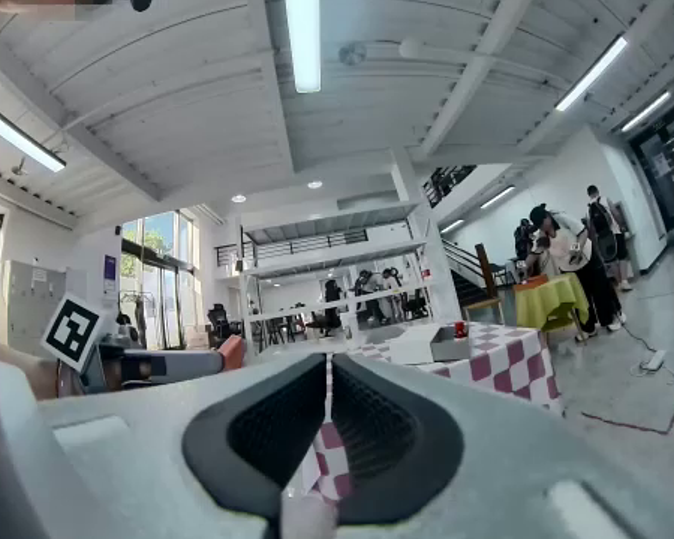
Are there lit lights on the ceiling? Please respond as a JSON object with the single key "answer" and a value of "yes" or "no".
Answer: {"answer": "yes"}
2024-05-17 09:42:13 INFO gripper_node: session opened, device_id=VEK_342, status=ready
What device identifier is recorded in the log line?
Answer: The device identifier recorded in the log line is VEK_342.
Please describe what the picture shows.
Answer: The picture shows a wide-angle view past a gripper with dark jaws into a bright indoor space with tables, white shelving, a staircase and several people in the background.
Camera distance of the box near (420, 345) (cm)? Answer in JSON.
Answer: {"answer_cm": 72}
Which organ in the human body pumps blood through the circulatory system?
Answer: The heart pumps blood through the circulatory system.
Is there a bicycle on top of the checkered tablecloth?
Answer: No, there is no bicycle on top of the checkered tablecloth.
